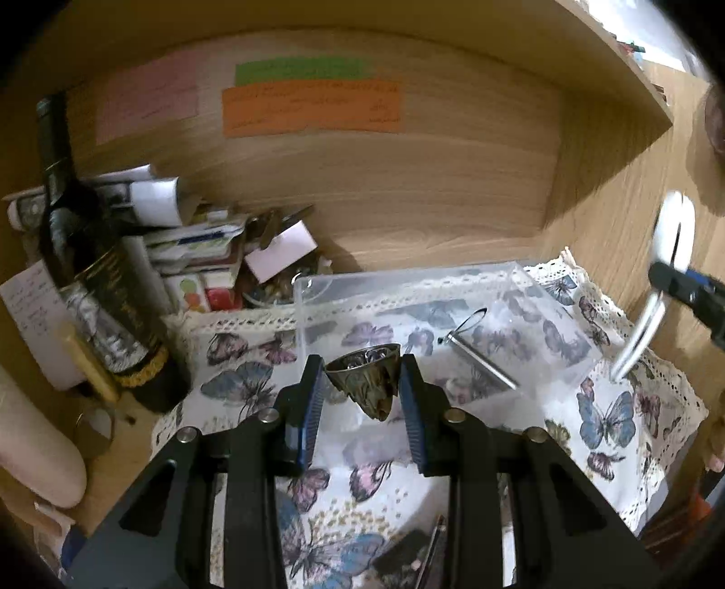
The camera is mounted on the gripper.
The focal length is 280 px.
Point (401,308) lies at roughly 34 cm from the camera.
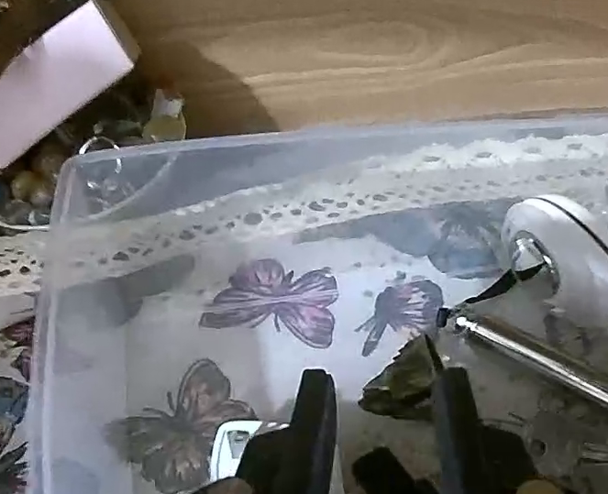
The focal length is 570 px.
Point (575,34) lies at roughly 33 cm from the camera.
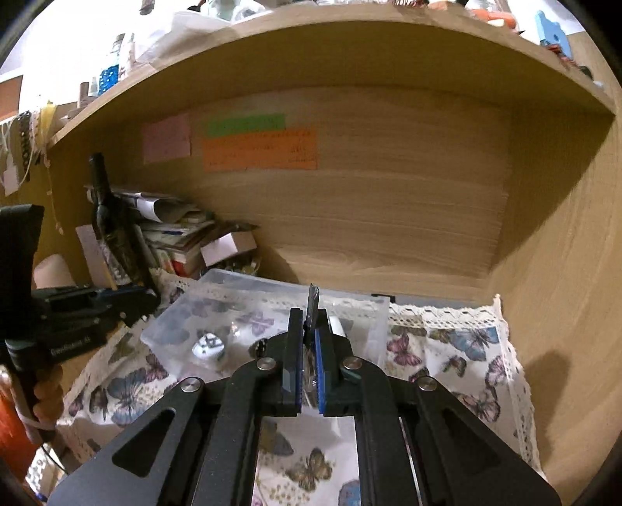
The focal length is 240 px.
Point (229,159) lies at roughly 37 cm from the camera.
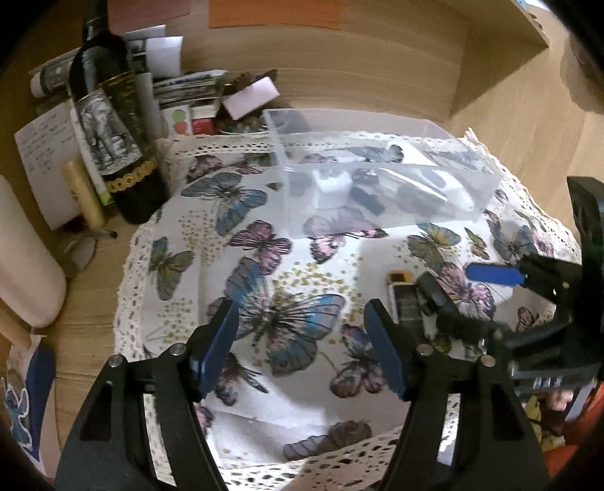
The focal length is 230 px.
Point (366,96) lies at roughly 37 cm from the camera.
